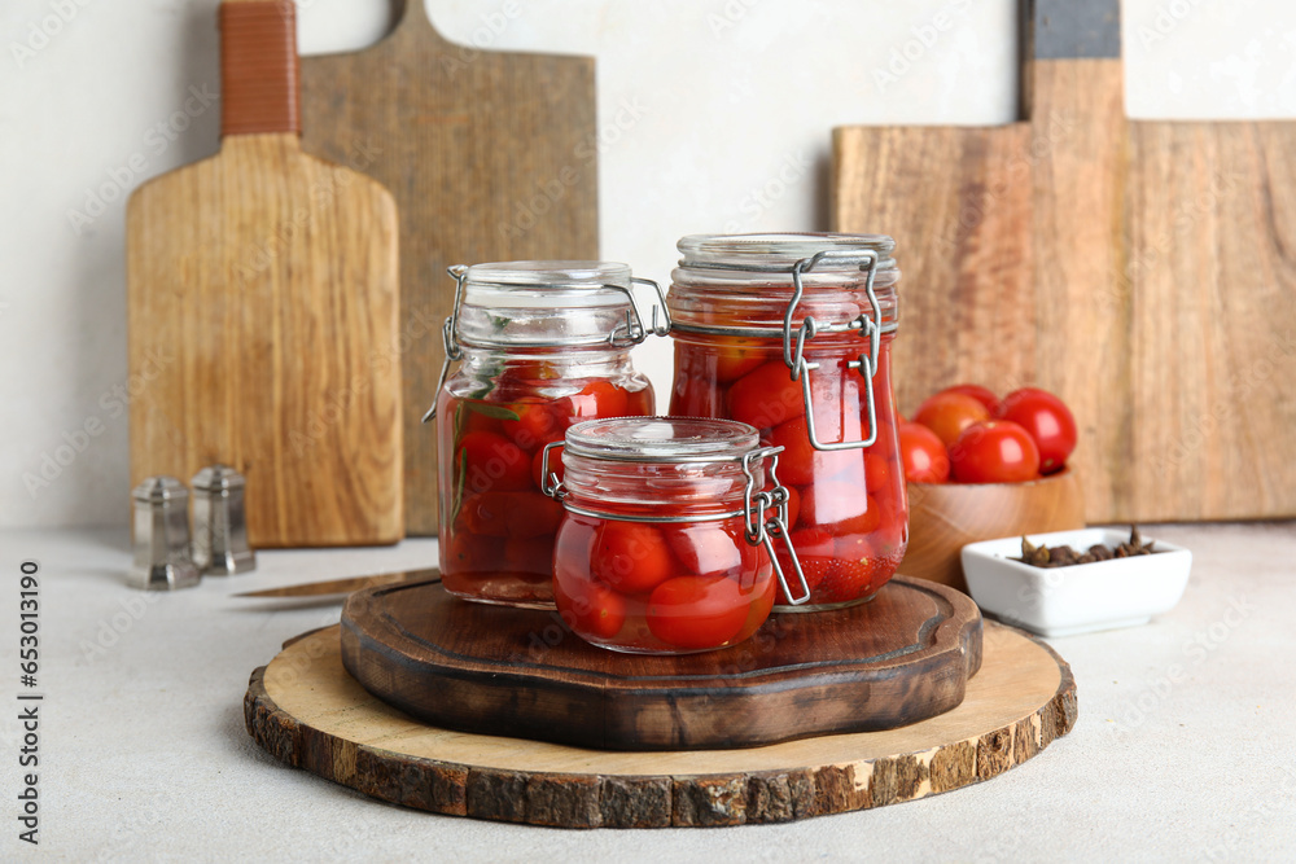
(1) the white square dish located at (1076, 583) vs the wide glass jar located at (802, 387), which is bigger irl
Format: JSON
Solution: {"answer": "wide glass jar"}
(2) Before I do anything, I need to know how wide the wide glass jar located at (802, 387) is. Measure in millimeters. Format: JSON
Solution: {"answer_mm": 84}
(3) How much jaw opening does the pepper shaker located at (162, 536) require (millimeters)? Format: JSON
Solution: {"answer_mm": 27}
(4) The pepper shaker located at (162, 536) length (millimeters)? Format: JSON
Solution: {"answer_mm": 57}
